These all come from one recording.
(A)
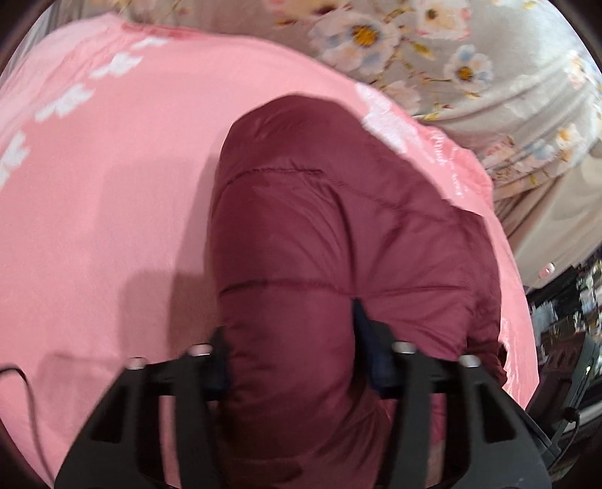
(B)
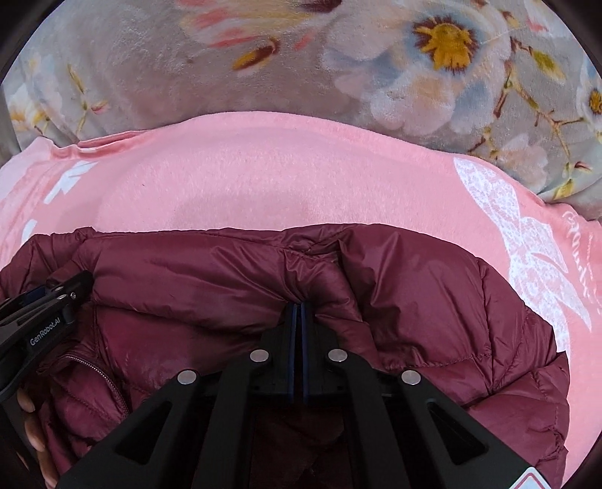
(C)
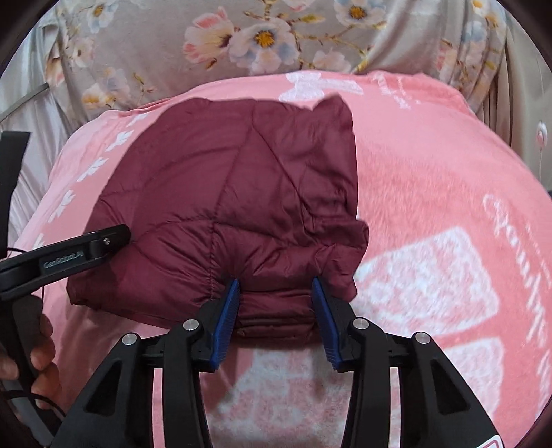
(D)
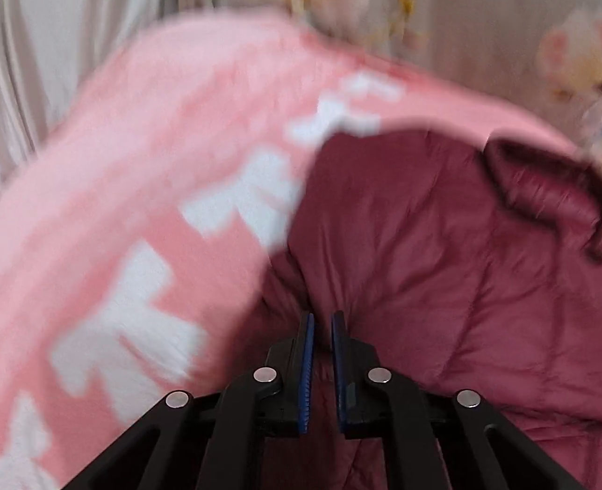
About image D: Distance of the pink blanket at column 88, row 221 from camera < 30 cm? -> yes
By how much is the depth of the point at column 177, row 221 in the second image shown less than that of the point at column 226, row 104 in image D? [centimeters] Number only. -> 16.4
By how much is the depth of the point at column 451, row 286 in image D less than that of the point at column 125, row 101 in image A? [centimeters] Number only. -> 5.6
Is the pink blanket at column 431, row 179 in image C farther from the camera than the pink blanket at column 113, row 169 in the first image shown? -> yes
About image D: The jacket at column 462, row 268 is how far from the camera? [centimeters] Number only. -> 16.7
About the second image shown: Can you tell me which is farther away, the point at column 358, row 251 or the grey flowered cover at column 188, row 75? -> grey flowered cover at column 188, row 75
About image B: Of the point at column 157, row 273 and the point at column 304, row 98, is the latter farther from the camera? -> yes
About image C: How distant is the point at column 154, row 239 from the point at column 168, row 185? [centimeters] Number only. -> 4.4
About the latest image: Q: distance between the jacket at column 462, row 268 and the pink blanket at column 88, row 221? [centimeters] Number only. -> 30.3
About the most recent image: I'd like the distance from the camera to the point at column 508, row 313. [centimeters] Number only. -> 14.8
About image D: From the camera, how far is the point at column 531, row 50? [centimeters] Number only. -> 24.7
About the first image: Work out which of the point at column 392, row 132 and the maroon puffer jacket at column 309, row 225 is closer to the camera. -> maroon puffer jacket at column 309, row 225
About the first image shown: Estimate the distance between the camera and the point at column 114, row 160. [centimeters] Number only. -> 16.6
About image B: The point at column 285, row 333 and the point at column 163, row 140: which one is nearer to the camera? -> point at column 285, row 333
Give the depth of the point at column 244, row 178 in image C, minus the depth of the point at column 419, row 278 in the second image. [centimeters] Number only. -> 3.3
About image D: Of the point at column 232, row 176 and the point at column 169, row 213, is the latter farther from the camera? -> no
